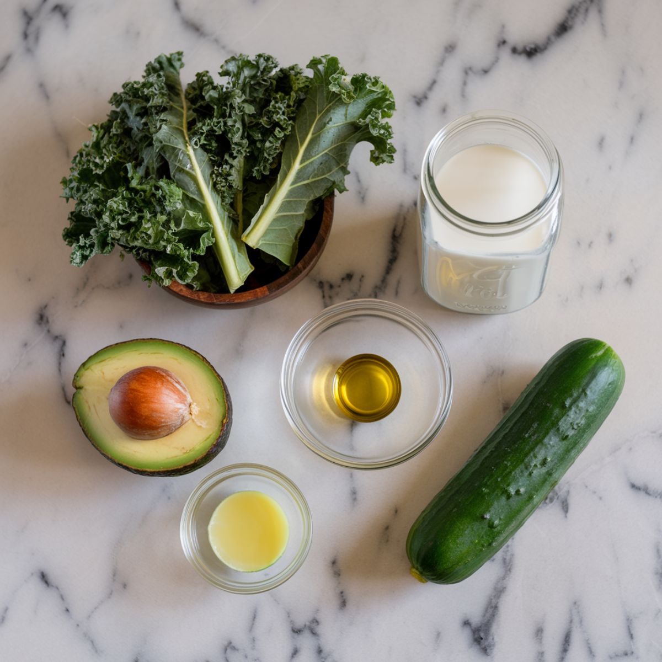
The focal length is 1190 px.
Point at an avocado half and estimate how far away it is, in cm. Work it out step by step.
Pixel: (172, 444)
Edges: (73, 378), (228, 434)
Size in the image = √((228 - 73)² + (434 - 378)²) = 165 px
Actual size ≈ 10.6 cm
Distance from the camera = focal length × actual size / size in the image = 1190 × 10.6 / 165 = 76.4 cm
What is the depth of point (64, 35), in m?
0.84
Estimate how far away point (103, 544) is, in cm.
80.9
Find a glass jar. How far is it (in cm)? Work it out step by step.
Pixel: (480, 244)
Edges: (478, 313), (500, 110)
Size in the image = √((500 - 478)² + (313 - 110)²) = 204 px
Actual size ≈ 12.4 cm
Distance from the camera = focal length × actual size / size in the image = 1190 × 12.4 / 204 = 72.3 cm
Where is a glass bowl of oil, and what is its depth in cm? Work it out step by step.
Pixel: (365, 384)
Edges: (283, 360), (449, 407)
Size in the image = √((449 - 283)² + (407 - 360)²) = 173 px
Actual size ≈ 11.8 cm
Distance from the camera = focal length × actual size / size in the image = 1190 × 11.8 / 173 = 81.2 cm
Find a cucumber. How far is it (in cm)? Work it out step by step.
Pixel: (516, 463)
Edges: (420, 580), (611, 348)
Size in the image = √((611 - 420)² + (580 - 348)²) = 301 px
Actual size ≈ 19.2 cm
Distance from the camera = focal length × actual size / size in the image = 1190 × 19.2 / 301 = 75.9 cm
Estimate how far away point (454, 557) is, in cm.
75.6
